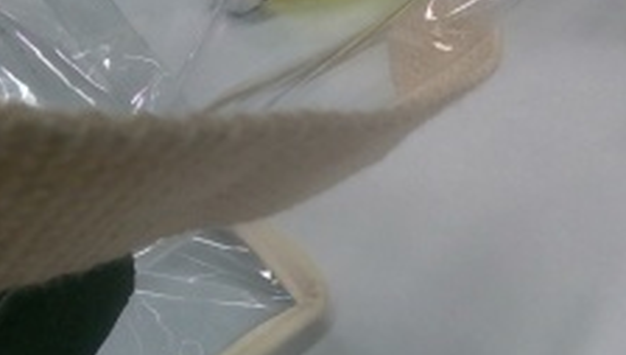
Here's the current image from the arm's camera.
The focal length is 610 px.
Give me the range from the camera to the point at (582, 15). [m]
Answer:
about 0.369 m
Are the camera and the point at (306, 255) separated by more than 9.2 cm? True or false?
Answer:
true
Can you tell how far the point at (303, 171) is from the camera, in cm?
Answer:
about 6.2 cm
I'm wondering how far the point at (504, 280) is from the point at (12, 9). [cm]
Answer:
about 24.1 cm
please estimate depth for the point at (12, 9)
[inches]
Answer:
about 10.9 in
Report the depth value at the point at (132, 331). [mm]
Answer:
about 165 mm
